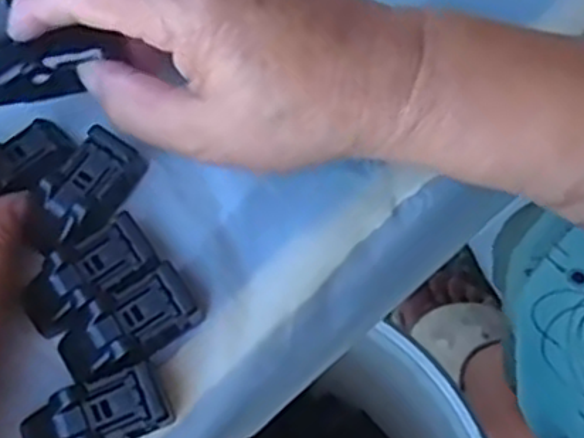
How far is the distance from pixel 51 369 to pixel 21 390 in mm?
12

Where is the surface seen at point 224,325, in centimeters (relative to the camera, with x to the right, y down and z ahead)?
(-2.4, 3.7, 31.1)

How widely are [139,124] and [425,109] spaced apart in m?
0.094

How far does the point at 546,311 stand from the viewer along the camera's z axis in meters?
0.408

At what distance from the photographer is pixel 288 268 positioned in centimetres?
32.0

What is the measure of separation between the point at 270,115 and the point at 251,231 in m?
0.061

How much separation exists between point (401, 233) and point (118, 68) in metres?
0.119

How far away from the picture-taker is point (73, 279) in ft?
0.994

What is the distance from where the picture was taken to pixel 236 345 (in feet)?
1.015

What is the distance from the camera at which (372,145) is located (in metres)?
0.287

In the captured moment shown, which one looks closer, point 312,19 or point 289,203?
point 312,19

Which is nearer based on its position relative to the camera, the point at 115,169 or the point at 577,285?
the point at 115,169

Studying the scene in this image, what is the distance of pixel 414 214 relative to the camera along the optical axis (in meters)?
0.331

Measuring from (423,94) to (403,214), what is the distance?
0.206ft

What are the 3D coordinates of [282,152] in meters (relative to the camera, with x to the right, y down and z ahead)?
(-0.003, -0.021, 0.282)

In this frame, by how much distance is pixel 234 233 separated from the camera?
0.323 m

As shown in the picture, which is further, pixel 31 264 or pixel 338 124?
pixel 31 264

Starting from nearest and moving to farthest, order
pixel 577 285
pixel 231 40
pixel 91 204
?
pixel 231 40, pixel 91 204, pixel 577 285

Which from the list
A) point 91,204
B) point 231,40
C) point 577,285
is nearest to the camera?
point 231,40

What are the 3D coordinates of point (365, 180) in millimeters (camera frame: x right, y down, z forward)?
(27, -14, 327)

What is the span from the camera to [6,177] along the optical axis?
0.314 meters

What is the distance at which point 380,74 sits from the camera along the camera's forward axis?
0.278 m

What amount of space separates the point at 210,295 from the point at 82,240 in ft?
0.161
